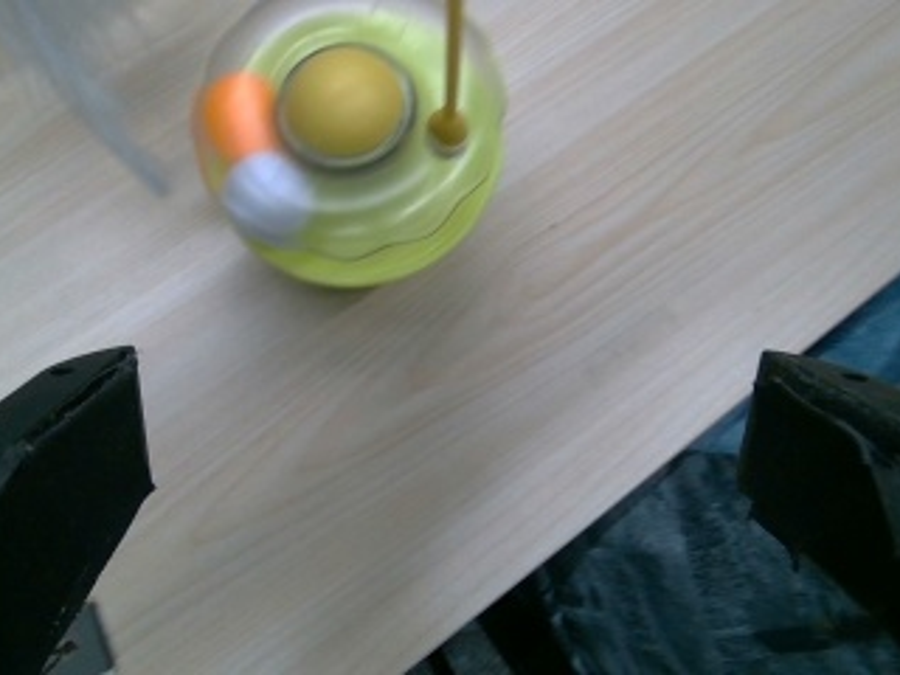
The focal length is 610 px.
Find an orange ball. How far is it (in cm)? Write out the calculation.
Position in the image: (237, 99)
Endpoints: (204, 120), (274, 115)
Span in the image = √((274 − 204)² + (120 − 115)²) = 70 px
Actual span ≈ 2.0 cm
Distance from the camera = focal length × actual span ÷ span in the image = 610 × 2.0 ÷ 70 = 17.4 cm
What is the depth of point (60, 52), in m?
0.227
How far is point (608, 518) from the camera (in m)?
0.213
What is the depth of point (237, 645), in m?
0.186
